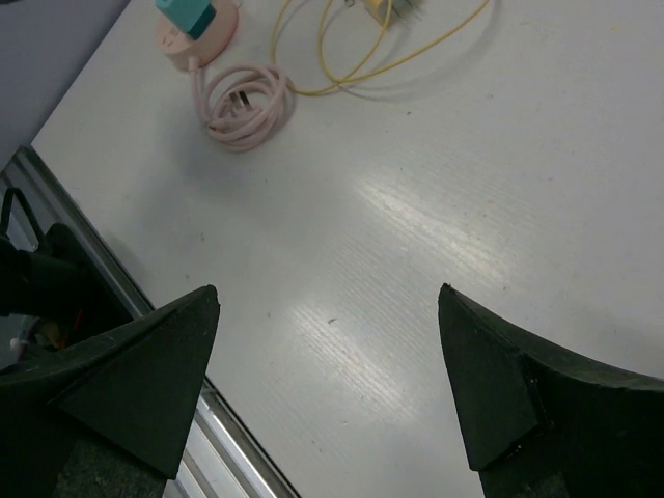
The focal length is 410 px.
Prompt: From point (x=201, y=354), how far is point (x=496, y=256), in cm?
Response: about 21.2cm

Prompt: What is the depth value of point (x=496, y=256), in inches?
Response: about 10.9in

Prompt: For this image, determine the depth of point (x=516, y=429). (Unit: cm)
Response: about 8.2cm

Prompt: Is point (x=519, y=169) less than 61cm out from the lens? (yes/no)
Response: yes

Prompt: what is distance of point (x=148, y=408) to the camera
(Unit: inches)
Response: about 3.8in

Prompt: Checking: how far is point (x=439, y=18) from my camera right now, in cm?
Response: about 35.0cm

